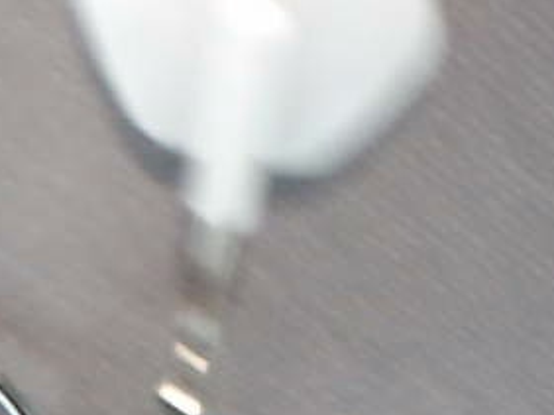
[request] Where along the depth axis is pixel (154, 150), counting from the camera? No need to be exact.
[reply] Approximately 8 cm.
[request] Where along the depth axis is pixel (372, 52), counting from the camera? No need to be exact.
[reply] Approximately 8 cm.
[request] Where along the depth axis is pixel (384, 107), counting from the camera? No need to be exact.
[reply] Approximately 8 cm.
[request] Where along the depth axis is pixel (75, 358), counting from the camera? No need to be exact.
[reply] Approximately 9 cm.
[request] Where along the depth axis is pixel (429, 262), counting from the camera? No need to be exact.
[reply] Approximately 9 cm.
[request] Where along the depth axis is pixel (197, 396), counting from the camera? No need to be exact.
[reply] Approximately 10 cm.
